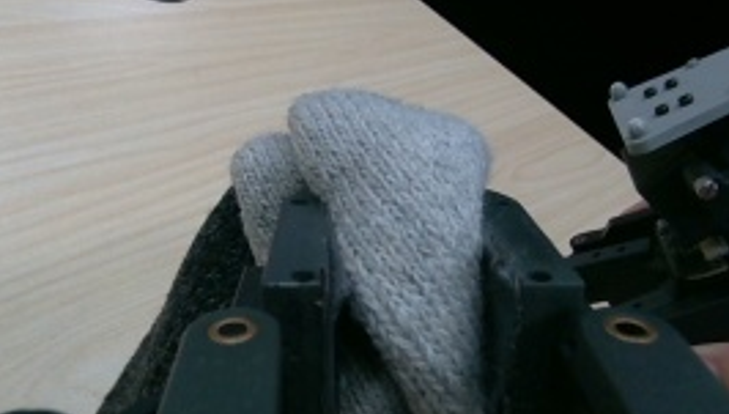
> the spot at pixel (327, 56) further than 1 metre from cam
nope
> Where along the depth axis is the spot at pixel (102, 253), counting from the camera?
It's roughly 0.245 metres from the lens.
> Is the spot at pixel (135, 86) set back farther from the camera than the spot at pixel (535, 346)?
yep
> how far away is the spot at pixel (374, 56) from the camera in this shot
0.446 metres from the camera.
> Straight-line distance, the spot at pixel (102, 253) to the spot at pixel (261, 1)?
~0.262 metres
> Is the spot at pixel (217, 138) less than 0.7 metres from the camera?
yep
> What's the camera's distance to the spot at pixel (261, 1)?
Its depth is about 0.439 metres.
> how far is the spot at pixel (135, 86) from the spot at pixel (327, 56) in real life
~0.146 metres
